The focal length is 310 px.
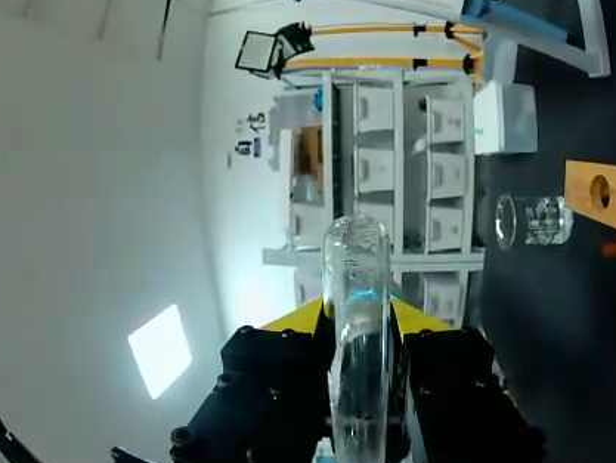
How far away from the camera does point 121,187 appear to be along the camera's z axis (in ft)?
5.90

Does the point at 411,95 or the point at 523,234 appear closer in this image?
the point at 523,234

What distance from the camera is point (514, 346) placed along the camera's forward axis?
420 mm

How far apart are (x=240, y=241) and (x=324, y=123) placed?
1388 millimetres

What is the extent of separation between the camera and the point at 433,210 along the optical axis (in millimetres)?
1695

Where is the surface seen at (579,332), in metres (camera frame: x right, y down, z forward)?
(0.283, 0.125, 0.230)

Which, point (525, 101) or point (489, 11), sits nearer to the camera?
point (489, 11)

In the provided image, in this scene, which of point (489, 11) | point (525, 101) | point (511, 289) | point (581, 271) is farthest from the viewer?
point (511, 289)

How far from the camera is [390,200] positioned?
1.85 m

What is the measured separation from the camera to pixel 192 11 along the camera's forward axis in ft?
6.86

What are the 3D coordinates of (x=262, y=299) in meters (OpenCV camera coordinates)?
(-0.426, 0.620, 2.787)

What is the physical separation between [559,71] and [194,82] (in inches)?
106.91

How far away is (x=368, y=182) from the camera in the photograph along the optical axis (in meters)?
1.77

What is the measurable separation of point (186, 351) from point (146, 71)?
2.21 meters

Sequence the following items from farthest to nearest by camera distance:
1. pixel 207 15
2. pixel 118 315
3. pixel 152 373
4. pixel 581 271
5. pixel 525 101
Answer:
pixel 207 15 → pixel 152 373 → pixel 118 315 → pixel 525 101 → pixel 581 271

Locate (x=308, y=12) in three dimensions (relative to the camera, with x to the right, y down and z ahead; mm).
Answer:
(-65, -1721, 2050)

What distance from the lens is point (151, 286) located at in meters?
2.13

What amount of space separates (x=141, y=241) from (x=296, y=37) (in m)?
1.74

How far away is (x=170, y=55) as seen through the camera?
2000mm

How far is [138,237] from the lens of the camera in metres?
1.99

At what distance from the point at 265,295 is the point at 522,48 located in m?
2.67

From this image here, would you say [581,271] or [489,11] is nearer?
[489,11]

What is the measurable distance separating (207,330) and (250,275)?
746 mm
